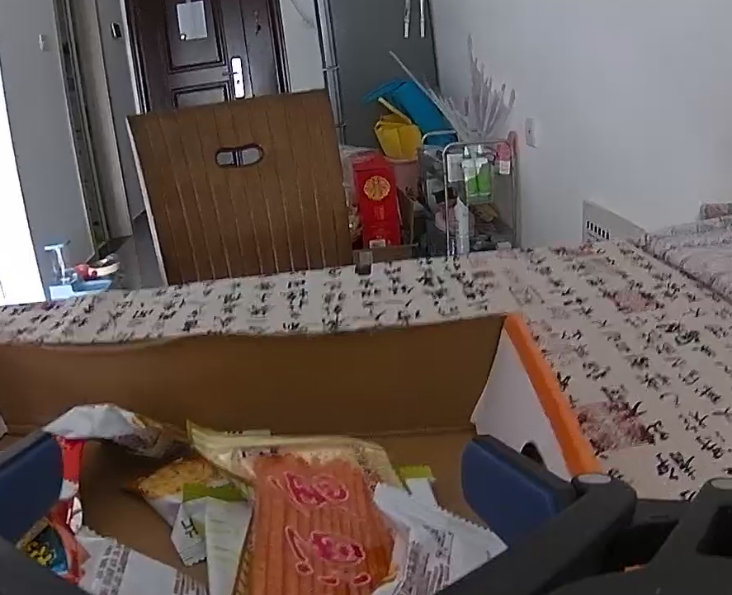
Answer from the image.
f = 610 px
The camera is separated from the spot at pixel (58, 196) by 2850 mm.
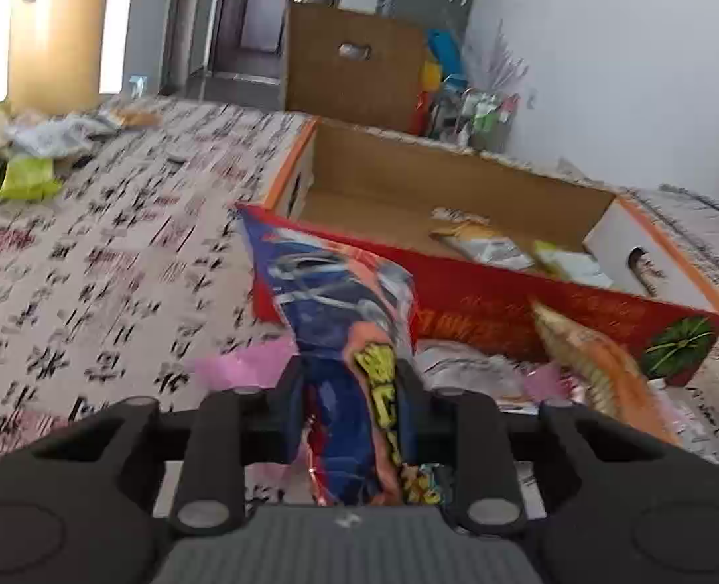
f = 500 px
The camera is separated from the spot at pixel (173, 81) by 3452 mm.
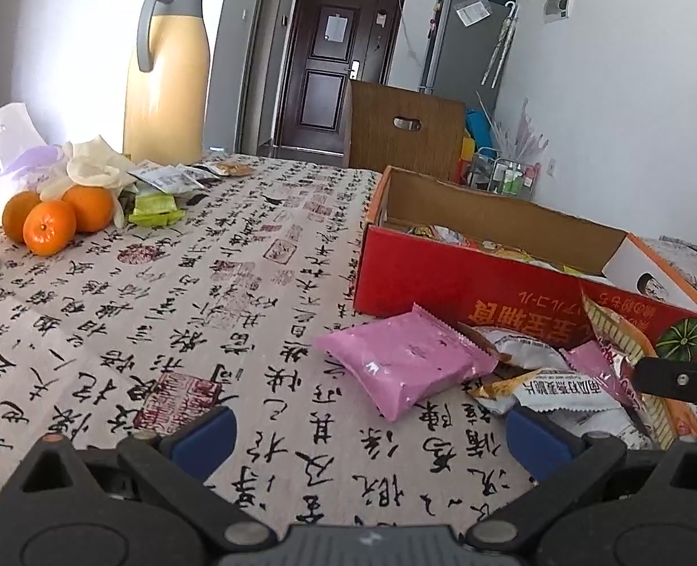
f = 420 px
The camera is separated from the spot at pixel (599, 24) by 1434 mm.
